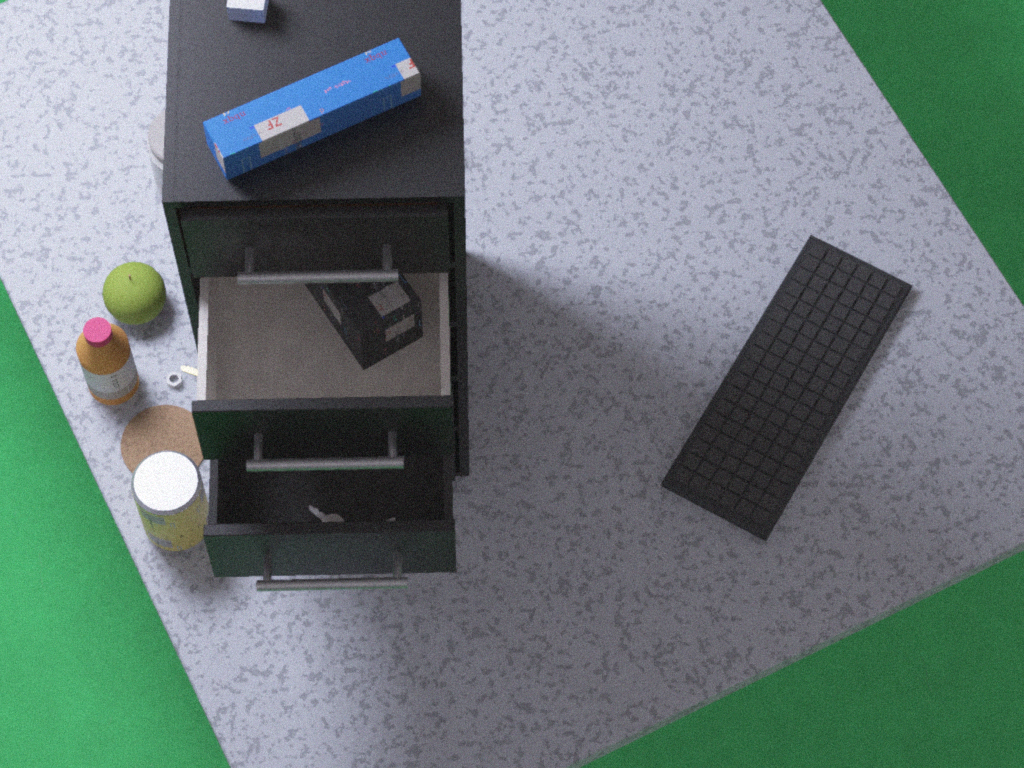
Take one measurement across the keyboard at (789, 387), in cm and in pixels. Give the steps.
Physical span: about 13.0 cm
Endpoints: (737, 357), (838, 415)
Apparent span = sqrt((838 - 737)^2 + (415 - 357)^2) = 116 px
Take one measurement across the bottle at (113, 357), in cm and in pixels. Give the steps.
Physical span: about 5.5 cm
Endpoints: (82, 368), (131, 352)
Apparent span = sqrt((131 - 82)^2 + (368 - 352)^2) = 52 px
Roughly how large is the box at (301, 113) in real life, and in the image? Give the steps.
Physical span: about 19.5 cm
Endpoints: (212, 152), (414, 64)
Apparent span = sqrt((414 - 212)^2 + (152 - 64)^2) = 220 px
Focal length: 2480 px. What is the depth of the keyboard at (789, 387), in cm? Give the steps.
Distance = focal length * physical span / apparent span = 2480 * 13.0 / 116 = 277.9 cm
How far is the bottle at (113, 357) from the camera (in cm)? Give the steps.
Distance = focal length * physical span / apparent span = 2480 * 5.5 / 52 = 262.3 cm
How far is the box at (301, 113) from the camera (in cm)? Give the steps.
Distance = focal length * physical span / apparent span = 2480 * 19.5 / 220 = 219.8 cm
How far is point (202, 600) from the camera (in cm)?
266.2
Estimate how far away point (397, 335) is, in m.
2.34
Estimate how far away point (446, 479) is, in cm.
235.4
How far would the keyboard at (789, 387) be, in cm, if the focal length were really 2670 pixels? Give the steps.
Distance = focal length * physical span / apparent span = 2670 * 13.0 / 116 = 299.2 cm
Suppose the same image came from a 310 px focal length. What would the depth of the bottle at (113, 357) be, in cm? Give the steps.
Distance = focal length * physical span / apparent span = 310 * 5.5 / 52 = 32.8 cm
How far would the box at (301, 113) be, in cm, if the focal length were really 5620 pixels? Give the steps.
Distance = focal length * physical span / apparent span = 5620 * 19.5 / 220 = 498.1 cm
